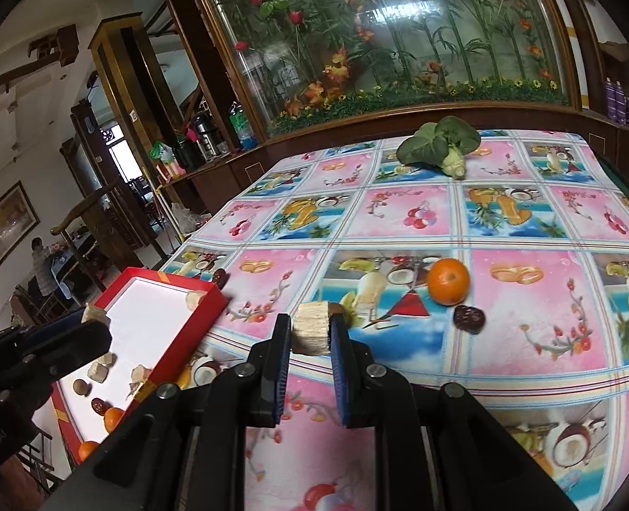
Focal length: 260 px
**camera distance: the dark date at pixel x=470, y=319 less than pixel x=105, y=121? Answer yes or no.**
yes

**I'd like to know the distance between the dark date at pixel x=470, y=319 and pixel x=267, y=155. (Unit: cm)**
I'd say 152.5 cm.

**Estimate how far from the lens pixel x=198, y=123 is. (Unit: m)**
About 1.586 m from the camera.

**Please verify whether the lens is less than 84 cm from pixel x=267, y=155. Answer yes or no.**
no

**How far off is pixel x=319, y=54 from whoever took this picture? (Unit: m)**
1.020 m from the camera.

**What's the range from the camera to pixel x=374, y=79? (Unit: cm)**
I'd estimate 104.3 cm.

